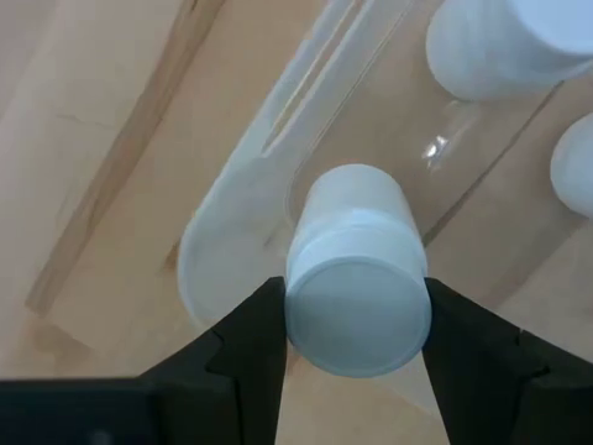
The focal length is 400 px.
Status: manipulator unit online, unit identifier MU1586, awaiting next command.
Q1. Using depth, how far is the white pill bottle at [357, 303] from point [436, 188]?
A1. 103mm

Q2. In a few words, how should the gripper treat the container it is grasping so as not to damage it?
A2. Grip gently; avoid squeezing hard.

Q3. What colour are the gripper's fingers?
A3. The gripper's fingers are black.

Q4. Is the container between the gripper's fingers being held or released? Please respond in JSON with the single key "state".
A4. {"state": "held"}

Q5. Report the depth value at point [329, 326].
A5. 93mm

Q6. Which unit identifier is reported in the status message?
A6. The reported unit identifier is MU1586.

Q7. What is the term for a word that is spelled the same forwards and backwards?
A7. Such a word is called a palindrome.

